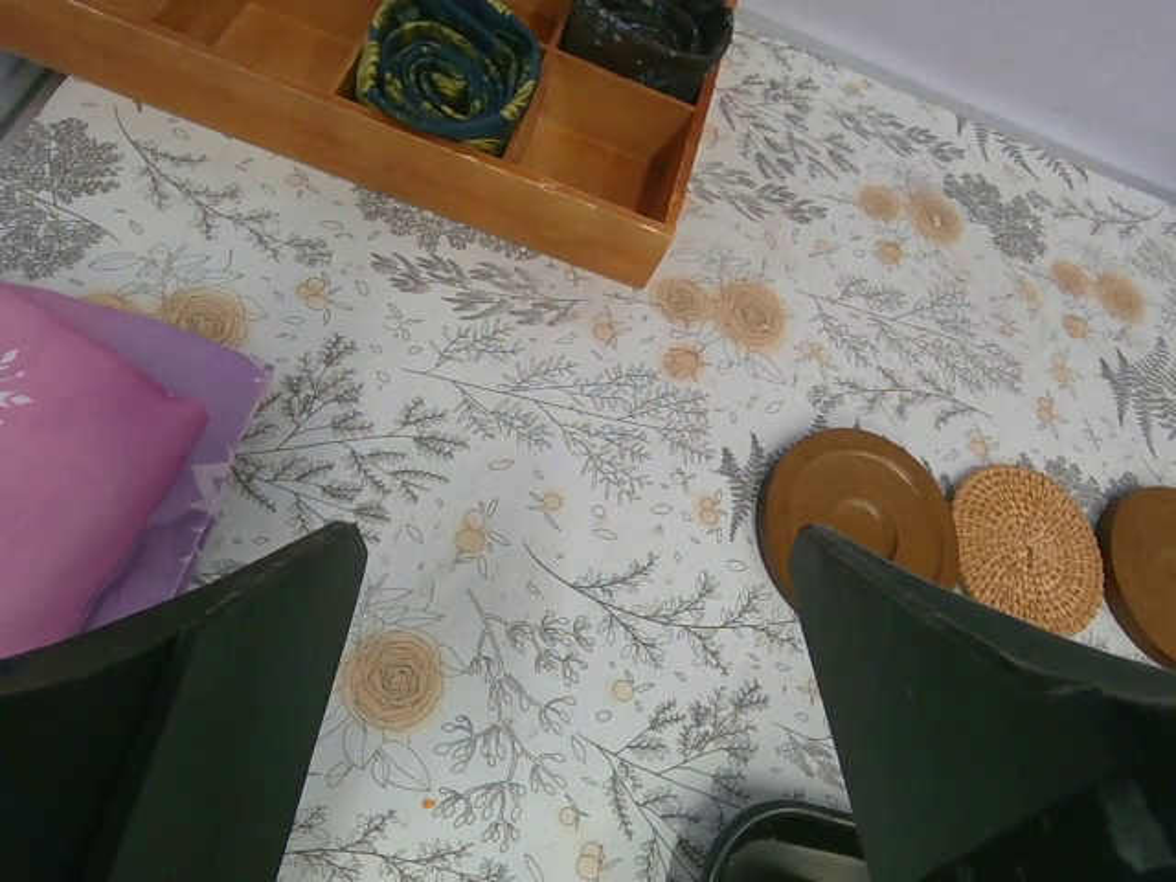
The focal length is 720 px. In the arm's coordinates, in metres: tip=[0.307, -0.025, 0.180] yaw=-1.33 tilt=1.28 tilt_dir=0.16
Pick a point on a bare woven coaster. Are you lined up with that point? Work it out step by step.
Bare woven coaster: pixel (1031, 561)
Spot straight below the gripper: (477, 644)
Offset right in the picture ~ 0.292 m
Offset up in the picture ~ 0.052 m
Picture right, in the arm's axes = (cos(yaw), sin(yaw)) = (cos(-1.33), sin(-1.33)) = (0.238, -0.971)
Picture up, in the arm's axes = (-sin(yaw), cos(yaw)) = (0.971, 0.238)
Move = offset right * picture right + offset up * picture up = 0.292 * (0.238, -0.971) + 0.052 * (0.971, 0.238) = (0.120, -0.271) m
Goal = tip + move = (0.307, -0.025) + (0.120, -0.271) = (0.427, -0.296) m
Distance to move = sqrt(0.120**2 + (-0.271)**2) = 0.296 m
Lined up (within 0.02 m)? 0.296 >= 0.02, so no
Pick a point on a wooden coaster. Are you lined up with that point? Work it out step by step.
Wooden coaster: pixel (851, 482)
Spot straight below the gripper: (477, 644)
Offset right in the picture ~ 0.184 m
Offset up in the picture ~ 0.086 m
Picture right, in the arm's axes = (cos(yaw), sin(yaw)) = (cos(-1.33), sin(-1.33)) = (0.238, -0.971)
Picture up, in the arm's axes = (-sin(yaw), cos(yaw)) = (0.971, 0.238)
Move = offset right * picture right + offset up * picture up = 0.184 * (0.238, -0.971) + 0.086 * (0.971, 0.238) = (0.127, -0.158) m
Goal = tip + move = (0.307, -0.025) + (0.127, -0.158) = (0.434, -0.183) m
Distance to move = sqrt(0.127**2 + (-0.158)**2) = 0.203 m
Lined up (within 0.02 m)? 0.203 >= 0.02, so no
